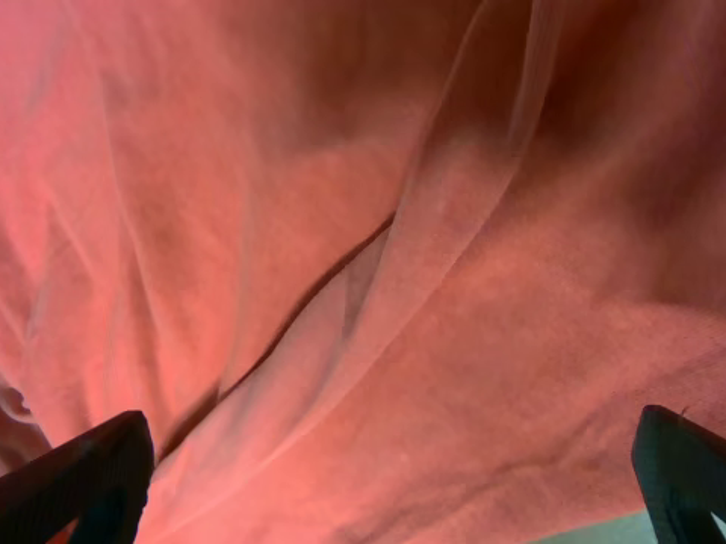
[INFO] closest between the spot at (639, 117) and the spot at (192, 102): the spot at (639, 117)
[INFO] the spot at (495, 513) depth from viewpoint: 6.4 inches
[INFO] excess range of the spot at (142, 227) relative to the spot at (617, 120): 3.7 inches
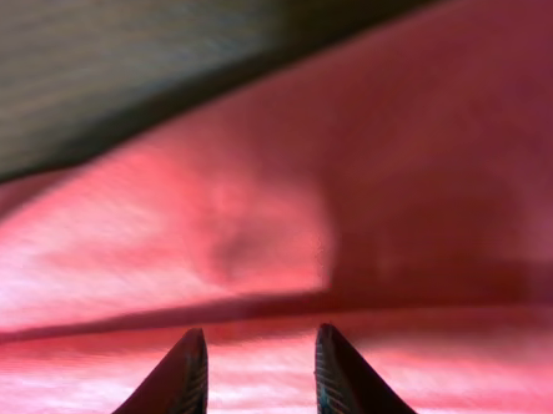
[INFO] closest between the spot at (508, 348) and the spot at (549, 112): the spot at (549, 112)
[INFO] the spot at (112, 41) depth from viewpoint: 4.0 inches
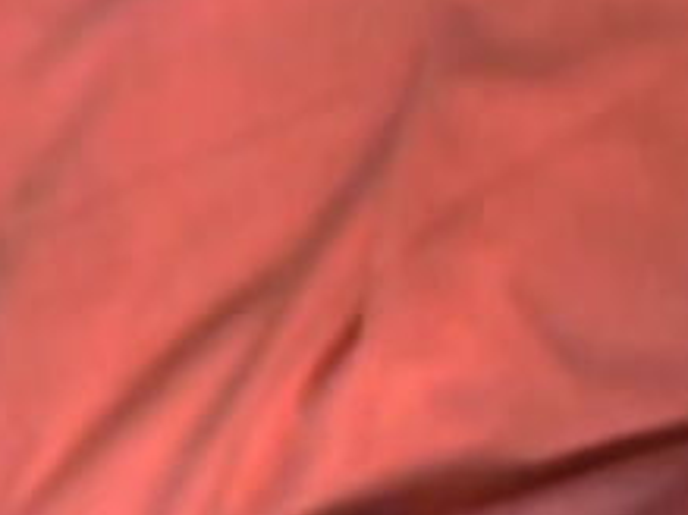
[INFO] the spot at (152, 98) depth from viewpoint: 10.7 inches
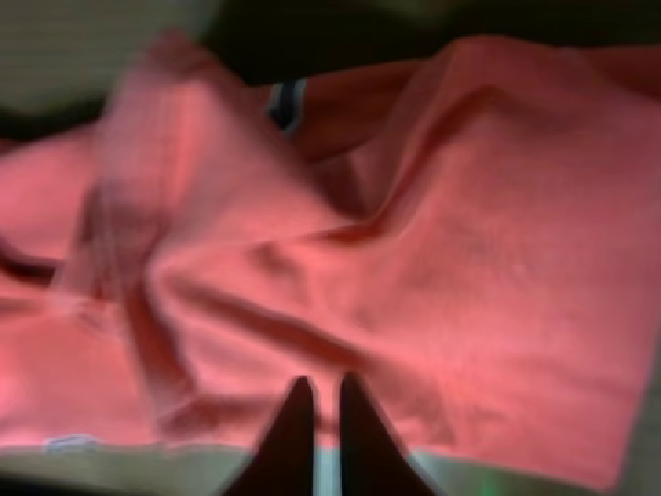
[INFO] the spot at (295, 336) depth from viewpoint: 6.7 inches
